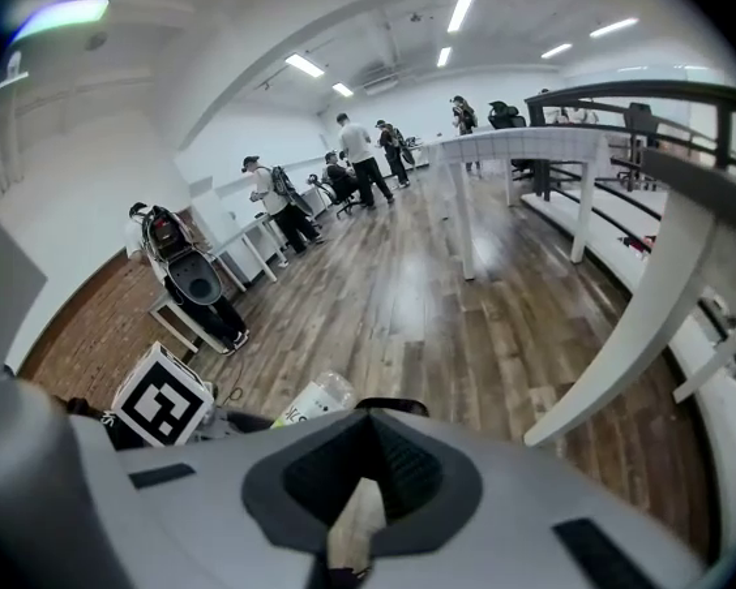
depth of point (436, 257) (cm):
140.9
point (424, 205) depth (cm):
246.6
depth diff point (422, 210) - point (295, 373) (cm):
127.1
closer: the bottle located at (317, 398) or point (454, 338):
bottle located at (317, 398)
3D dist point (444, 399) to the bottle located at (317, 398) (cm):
63.3
